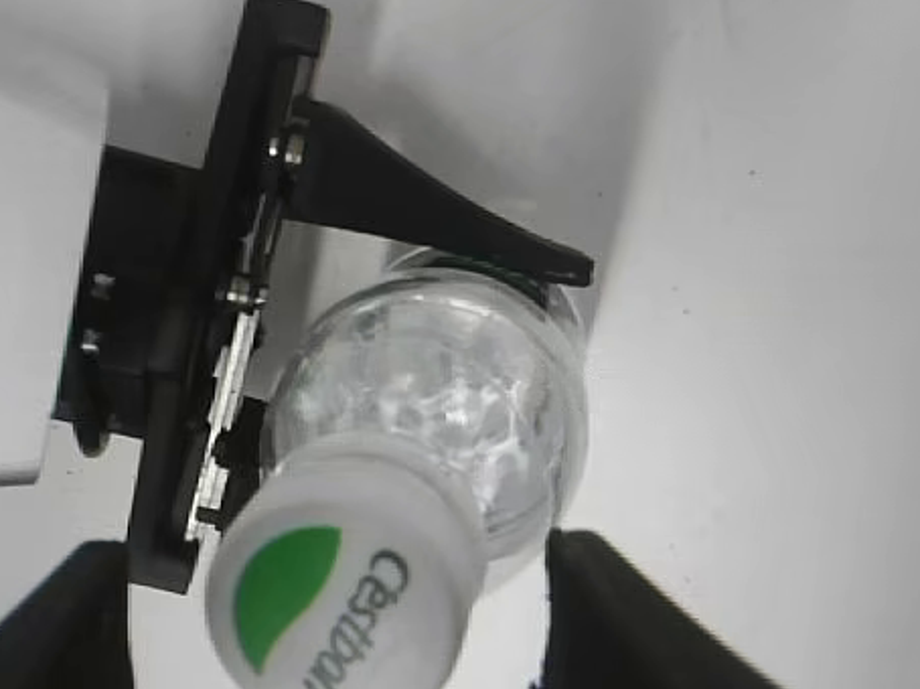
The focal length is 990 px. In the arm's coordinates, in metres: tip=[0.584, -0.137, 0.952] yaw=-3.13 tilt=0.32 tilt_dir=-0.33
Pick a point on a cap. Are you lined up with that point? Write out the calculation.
Cap: pixel (343, 613)
Where the gripper would land: (338, 616)
Offset right in the image ≈ 0.004 m
Offset up in the image ≈ 0.008 m
Image right, in the arm's axes = (cos(yaw), sin(yaw)) = (cos(-3.13), sin(-3.13)) = (-1.000, -0.012)
Image up, in the arm's axes = (-sin(yaw), cos(yaw)) = (0.012, -1.000)
Move = offset right × image right + offset up × image up = 0.004 × (-1.000, -0.012) + 0.008 × (0.012, -1.000) = (-0.004, -0.008) m
New position = tip + move = (0.584, -0.137) + (-0.004, -0.008) = (0.580, -0.145) m
Distance to move = √((-0.004)² + (-0.008)²) = 0.009 m
Lined up (within 0.02 m)? 0.009 < 0.02, so yes
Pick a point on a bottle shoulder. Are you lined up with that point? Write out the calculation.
Bottle shoulder: pixel (477, 396)
Where the gripper would land: (338, 616)
Offset right in the image ≈ 0.009 m
Offset up in the image ≈ 0.016 m
Image right, in the arm's axes = (cos(yaw), sin(yaw)) = (cos(-3.13), sin(-3.13)) = (-1.000, -0.012)
Image up, in the arm's axes = (-sin(yaw), cos(yaw)) = (0.012, -1.000)
Move = offset right × image right + offset up × image up = 0.009 × (-1.000, -0.012) + 0.016 × (0.012, -1.000) = (-0.009, -0.016) m
New position = tip + move = (0.584, -0.137) + (-0.009, -0.016) = (0.575, -0.153) m
Distance to move = √((-0.009)² + (-0.016)²) = 0.018 m
Lined up (within 0.02 m)? 0.018 < 0.02, so yes
